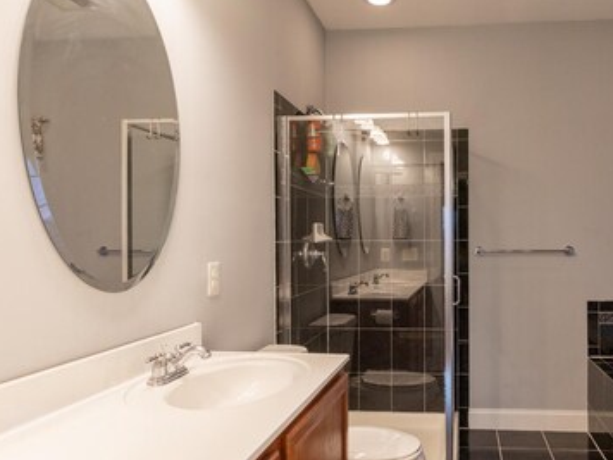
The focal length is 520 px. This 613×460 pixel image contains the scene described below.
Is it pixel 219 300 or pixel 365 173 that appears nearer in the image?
pixel 219 300

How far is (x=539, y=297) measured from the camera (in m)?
3.13

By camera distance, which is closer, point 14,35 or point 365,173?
point 14,35

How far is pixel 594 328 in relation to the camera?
3001mm

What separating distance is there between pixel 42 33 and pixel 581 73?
303 cm

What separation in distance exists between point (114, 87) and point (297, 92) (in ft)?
5.25

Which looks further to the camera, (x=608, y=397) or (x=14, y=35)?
(x=608, y=397)

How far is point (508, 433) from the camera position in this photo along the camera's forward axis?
3.09 metres

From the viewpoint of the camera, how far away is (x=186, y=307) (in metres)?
1.80

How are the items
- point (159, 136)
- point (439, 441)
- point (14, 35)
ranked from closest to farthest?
1. point (14, 35)
2. point (159, 136)
3. point (439, 441)

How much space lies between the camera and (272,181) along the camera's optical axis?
258cm

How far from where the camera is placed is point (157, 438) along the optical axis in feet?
3.37

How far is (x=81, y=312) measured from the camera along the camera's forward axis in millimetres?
1359

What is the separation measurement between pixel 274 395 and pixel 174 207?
0.73 meters

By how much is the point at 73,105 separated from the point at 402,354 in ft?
6.58

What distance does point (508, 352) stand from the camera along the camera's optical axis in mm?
3175

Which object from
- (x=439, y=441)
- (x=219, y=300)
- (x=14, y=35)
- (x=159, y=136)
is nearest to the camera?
(x=14, y=35)

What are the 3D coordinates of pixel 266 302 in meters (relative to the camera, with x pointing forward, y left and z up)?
(2.46, 0.17, -0.34)

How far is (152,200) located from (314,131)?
1303 millimetres

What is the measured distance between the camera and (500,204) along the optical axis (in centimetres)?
323

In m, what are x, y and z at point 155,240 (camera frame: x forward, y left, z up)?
(1.64, 0.43, -0.03)

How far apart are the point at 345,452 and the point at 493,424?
1.94 metres

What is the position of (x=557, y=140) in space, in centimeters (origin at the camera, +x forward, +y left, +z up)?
(314, -163, 59)
